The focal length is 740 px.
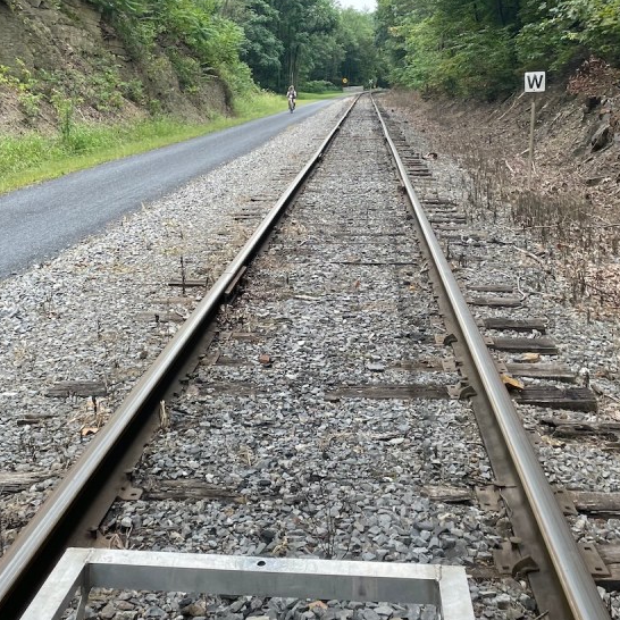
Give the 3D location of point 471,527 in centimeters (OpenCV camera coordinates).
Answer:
(61, 83, 287)

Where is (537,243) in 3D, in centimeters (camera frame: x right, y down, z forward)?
(245, -72, 812)

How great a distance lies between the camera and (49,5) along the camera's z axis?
75.0ft

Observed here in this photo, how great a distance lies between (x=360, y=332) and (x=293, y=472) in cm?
198

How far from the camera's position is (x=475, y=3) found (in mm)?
24578

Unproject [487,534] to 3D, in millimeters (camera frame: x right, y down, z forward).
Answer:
(664, 842, 2829)

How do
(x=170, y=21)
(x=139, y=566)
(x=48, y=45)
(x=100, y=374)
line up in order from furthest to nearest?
(x=170, y=21) → (x=48, y=45) → (x=100, y=374) → (x=139, y=566)

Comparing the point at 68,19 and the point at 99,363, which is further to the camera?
the point at 68,19

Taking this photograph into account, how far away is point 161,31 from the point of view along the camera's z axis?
100 feet

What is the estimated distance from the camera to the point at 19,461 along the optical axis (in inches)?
134

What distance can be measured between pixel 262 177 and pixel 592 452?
10872mm

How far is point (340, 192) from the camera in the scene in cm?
1126

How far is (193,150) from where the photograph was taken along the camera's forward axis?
1983 centimetres

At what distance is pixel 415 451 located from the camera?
347 centimetres

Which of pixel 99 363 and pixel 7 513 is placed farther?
pixel 99 363

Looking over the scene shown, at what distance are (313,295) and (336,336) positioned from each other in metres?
0.98

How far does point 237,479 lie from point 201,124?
28.4 metres

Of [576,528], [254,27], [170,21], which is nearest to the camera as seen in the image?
[576,528]

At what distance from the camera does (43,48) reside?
21.3 m

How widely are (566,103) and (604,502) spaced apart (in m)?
16.0

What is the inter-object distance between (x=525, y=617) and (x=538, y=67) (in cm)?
1978

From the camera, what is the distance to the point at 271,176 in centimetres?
1374

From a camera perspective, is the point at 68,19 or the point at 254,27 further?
the point at 254,27
